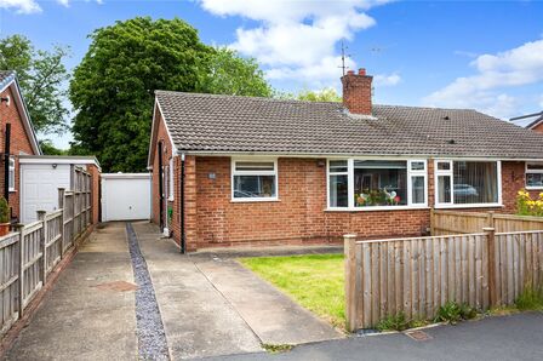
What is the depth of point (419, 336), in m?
5.44
